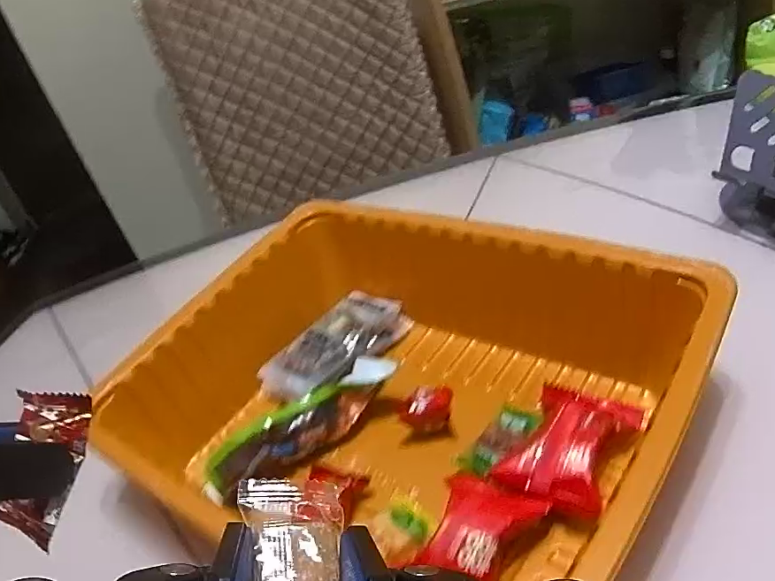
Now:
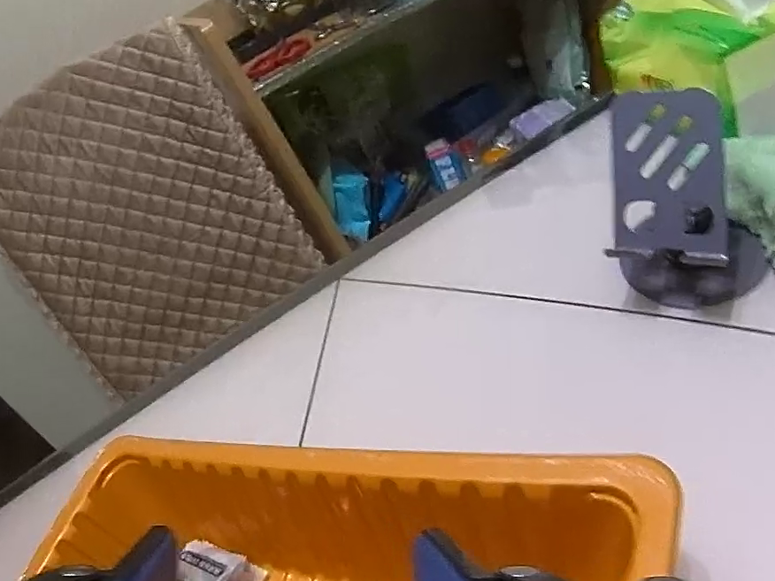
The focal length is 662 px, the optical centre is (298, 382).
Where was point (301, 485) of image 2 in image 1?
[473, 245]
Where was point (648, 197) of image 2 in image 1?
[750, 145]
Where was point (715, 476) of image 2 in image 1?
[757, 337]
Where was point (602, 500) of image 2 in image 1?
[686, 286]
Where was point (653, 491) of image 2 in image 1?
[721, 286]
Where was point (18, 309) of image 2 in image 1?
[157, 141]
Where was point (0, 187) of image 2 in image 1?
[184, 24]
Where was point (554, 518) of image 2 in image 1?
[649, 295]
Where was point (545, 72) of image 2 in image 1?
[691, 70]
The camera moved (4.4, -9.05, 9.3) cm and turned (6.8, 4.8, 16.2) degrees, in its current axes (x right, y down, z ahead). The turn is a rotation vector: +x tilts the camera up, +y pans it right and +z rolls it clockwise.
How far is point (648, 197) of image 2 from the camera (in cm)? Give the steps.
Match in image 1: (750, 145)
Lens distortion: too large to triangulate
Depth by eye ≈ 27.1 cm
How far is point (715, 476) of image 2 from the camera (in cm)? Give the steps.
Match in image 1: (757, 337)
Lens distortion: too large to triangulate
Depth by eye ≈ 22.5 cm
